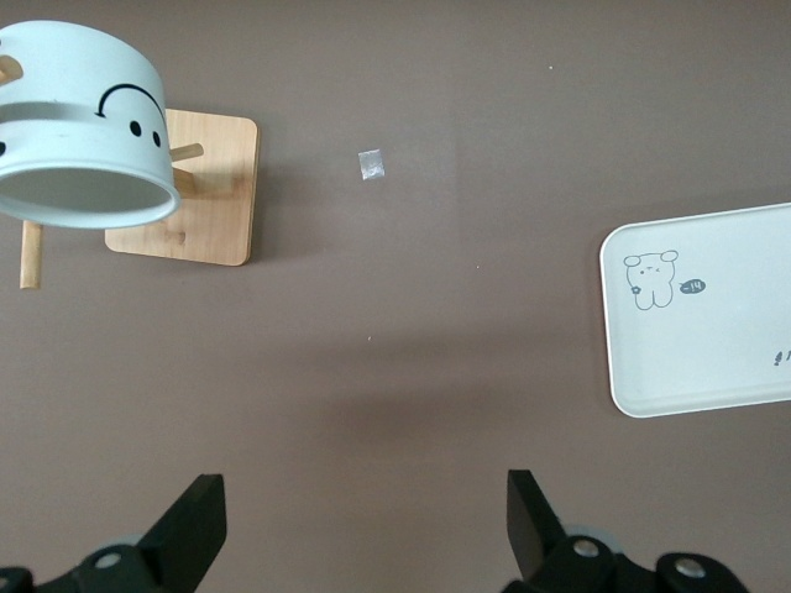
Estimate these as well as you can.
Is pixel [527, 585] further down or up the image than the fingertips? Pixel [527, 585] is further down in the image.
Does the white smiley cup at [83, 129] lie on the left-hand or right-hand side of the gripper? Aligning the TCP with the white smiley cup at [83, 129] requires a shift to the left.
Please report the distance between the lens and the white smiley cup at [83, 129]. From the lens, the white smiley cup at [83, 129] is about 10 inches away.
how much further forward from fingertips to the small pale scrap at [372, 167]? For the fingertips to be even with the small pale scrap at [372, 167], the arm must advance 15 inches.
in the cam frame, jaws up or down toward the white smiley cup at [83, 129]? Going by the hand-eye camera, the hand must shift toward the white smiley cup at [83, 129] up.
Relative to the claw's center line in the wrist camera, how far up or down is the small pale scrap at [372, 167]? In the gripper frame, the vertical correction needed to align with the small pale scrap at [372, 167] is 7 inches up.
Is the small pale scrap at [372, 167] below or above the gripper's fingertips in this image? In the image, the small pale scrap at [372, 167] is above the gripper's fingertips.
